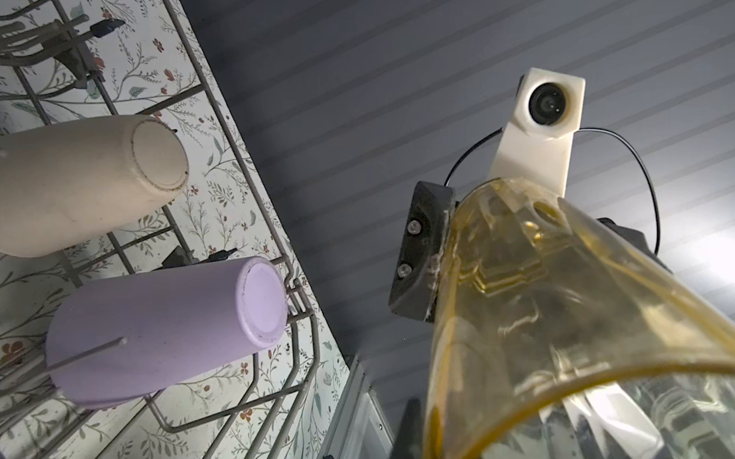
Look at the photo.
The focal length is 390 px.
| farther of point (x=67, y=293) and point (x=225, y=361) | point (x=67, y=293) |
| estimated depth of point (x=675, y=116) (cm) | 56.5 |
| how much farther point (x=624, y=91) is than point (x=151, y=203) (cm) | 29.3 |
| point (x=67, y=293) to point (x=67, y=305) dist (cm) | 7.0 |
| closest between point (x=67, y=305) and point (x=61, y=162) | point (x=61, y=162) |
